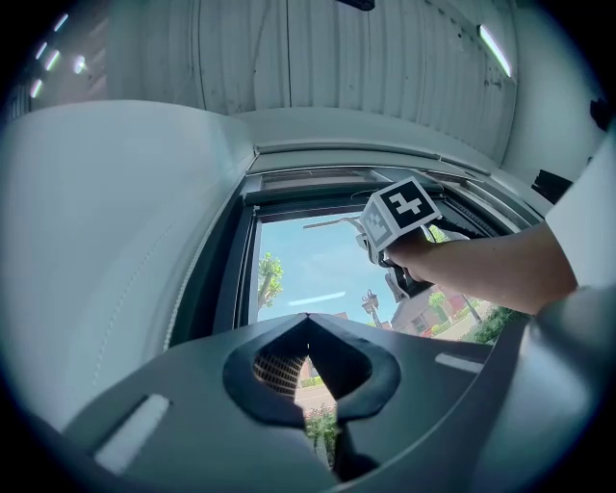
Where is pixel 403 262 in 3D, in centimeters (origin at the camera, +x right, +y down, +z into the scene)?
(14.0, 2.9, 19.1)

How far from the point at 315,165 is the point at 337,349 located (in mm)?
583

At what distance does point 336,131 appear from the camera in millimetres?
970

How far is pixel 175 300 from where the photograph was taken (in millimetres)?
140

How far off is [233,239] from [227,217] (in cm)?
5.5

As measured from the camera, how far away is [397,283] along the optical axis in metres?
0.22

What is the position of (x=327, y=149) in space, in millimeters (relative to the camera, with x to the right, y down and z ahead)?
(149, -703, 991)

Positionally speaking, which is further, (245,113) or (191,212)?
(245,113)

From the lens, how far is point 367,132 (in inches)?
39.74

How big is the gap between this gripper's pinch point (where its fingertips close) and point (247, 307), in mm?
150

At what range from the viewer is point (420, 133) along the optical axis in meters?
1.10

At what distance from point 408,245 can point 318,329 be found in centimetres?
17.4

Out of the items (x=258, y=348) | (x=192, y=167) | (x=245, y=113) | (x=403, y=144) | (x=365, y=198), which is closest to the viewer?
(x=258, y=348)

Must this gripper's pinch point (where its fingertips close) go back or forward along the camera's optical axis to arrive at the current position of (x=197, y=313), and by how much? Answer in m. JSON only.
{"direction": "forward", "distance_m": 0.036}

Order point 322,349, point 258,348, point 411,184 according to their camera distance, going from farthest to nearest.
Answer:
1. point 411,184
2. point 322,349
3. point 258,348

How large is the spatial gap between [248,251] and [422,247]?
0.31 m

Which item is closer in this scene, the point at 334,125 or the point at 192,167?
the point at 192,167

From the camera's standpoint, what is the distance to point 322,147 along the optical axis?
97.8 centimetres

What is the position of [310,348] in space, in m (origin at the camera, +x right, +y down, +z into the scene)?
(0.002, 0.080, 0.097)

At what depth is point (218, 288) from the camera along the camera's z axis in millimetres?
203

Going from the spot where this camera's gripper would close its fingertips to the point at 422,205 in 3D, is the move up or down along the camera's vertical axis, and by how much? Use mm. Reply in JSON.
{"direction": "up", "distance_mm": 99}

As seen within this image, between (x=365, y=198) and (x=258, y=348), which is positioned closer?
(x=258, y=348)

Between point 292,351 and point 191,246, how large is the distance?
21.7 centimetres

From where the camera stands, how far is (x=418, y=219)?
14.7 cm

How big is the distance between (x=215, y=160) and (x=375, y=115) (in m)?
1.46

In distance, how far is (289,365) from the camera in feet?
0.26

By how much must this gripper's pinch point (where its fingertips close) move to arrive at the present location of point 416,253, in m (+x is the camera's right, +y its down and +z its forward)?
(0.141, -0.038, 0.065)
